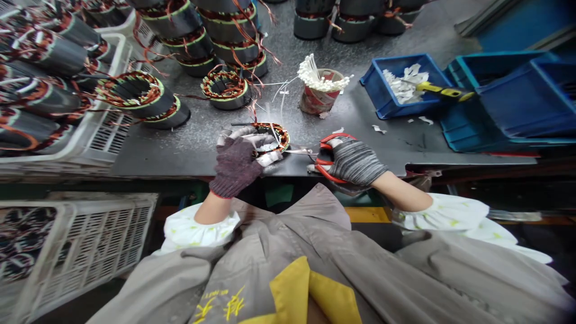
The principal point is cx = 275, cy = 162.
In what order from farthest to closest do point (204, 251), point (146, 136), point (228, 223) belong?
point (146, 136)
point (228, 223)
point (204, 251)

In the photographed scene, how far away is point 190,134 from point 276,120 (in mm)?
237

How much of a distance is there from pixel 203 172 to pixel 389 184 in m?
0.393

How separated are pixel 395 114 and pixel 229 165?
41.9 centimetres

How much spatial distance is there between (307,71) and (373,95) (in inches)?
9.27

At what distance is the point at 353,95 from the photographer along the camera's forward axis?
41.5 centimetres

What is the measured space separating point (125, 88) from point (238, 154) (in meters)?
0.361

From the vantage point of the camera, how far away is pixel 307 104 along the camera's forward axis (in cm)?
35.2

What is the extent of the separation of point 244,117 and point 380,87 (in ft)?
1.180

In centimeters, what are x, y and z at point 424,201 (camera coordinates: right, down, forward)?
(26.5, 9.3, 25.4)

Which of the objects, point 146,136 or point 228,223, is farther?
point 146,136

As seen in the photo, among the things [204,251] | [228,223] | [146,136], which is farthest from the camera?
[146,136]

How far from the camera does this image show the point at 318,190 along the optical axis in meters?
0.528

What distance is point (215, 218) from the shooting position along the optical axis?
0.259 m

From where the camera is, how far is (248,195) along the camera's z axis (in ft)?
2.569

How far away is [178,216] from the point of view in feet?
0.914

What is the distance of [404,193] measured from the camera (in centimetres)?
25.3

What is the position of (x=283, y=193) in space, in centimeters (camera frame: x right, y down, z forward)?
(4.0, 21.4, 72.8)

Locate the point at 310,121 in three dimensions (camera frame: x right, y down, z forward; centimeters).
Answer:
(9.3, -14.3, 38.2)

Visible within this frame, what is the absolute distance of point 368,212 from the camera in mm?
978

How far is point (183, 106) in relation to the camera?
1.358 feet

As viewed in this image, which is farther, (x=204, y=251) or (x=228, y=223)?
(x=228, y=223)
